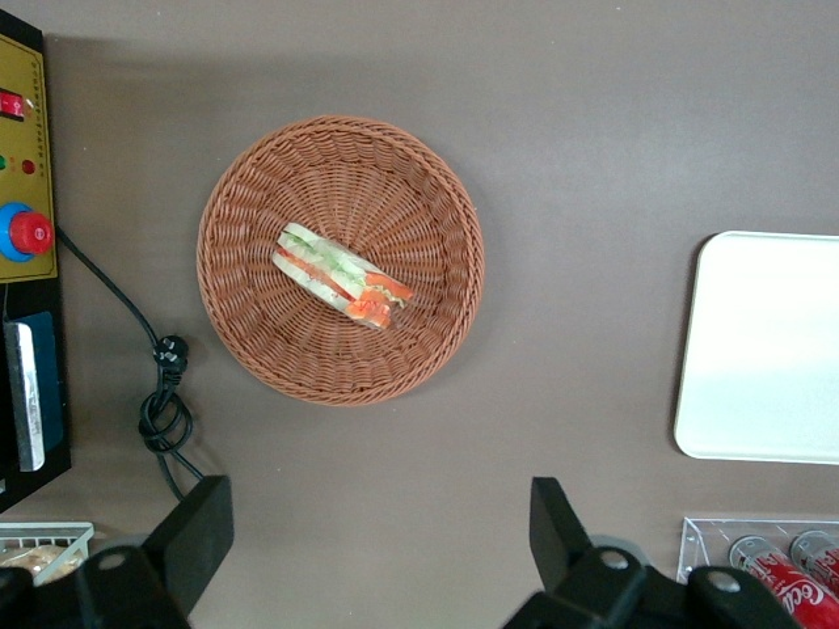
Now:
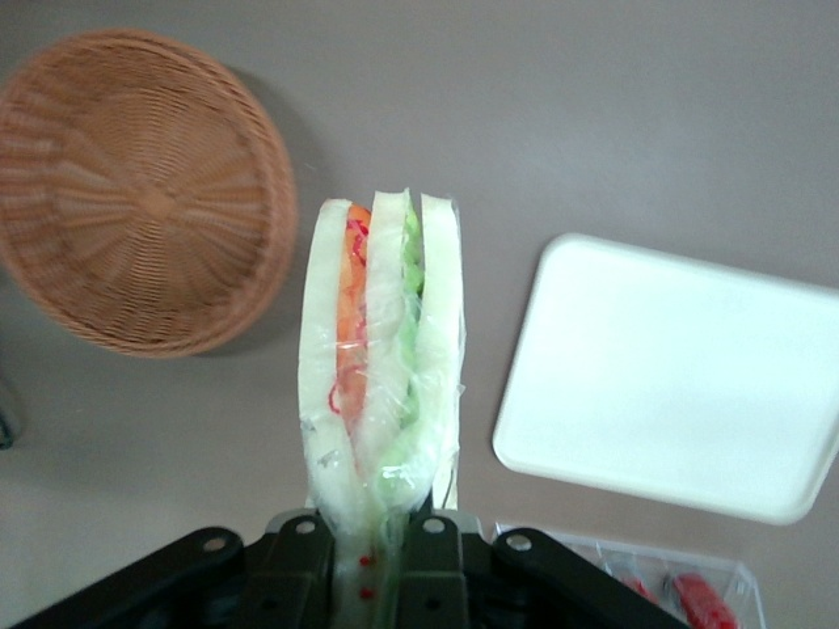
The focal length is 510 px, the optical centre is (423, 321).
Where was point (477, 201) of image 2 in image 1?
[630, 214]
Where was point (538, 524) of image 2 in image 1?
[726, 512]
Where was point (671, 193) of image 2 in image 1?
[807, 176]
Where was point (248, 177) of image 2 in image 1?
[425, 227]
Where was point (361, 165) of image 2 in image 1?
[521, 200]
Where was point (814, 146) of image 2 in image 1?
out of view
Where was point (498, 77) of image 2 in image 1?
[634, 103]
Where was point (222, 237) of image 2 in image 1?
[405, 285]
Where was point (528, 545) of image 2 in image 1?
on the gripper
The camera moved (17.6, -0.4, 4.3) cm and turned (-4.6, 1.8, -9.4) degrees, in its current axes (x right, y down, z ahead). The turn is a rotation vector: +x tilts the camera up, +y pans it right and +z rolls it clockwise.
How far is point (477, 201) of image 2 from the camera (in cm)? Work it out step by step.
Match in image 1: (630, 214)
Lens distortion: small
Corrected for the turn = (630, 214) rotated by (4.6, -1.8, 9.4) degrees = (633, 207)
Shift in x = 633 − 477 = 156 px
Pixels from centre = 633 − 423 = 210 px
Depth = (focal length × move right − pixels from centre × move ahead) ÷ shift = (510 × 17.6 − 210 × 4.3) ÷ 156 = (8976 − 903) ÷ 156 = 8073 ÷ 156 = 51.8 cm
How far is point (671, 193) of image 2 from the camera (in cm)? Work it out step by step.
Match in image 1: (807, 176)
Lens distortion: small
Corrected for the turn = (807, 176) rotated by (4.6, -1.8, 9.4) degrees = (812, 199)
Shift in x = 812 − 671 = 141 px
Pixels from centre = 812 − 423 = 389 px
Depth = (focal length × move right − pixels from centre × move ahead) ÷ shift = (510 × 17.6 − 389 × 4.3) ÷ 141 = (8976 − 1672.7) ÷ 141 = 7303.3 ÷ 141 = 51.8 cm
